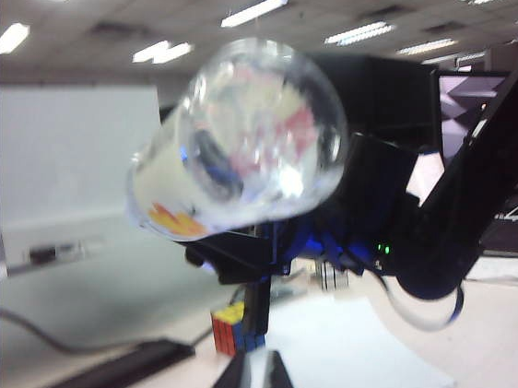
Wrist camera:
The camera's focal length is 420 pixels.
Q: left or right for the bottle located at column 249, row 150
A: Left!
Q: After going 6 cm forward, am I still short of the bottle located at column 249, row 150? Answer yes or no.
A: yes
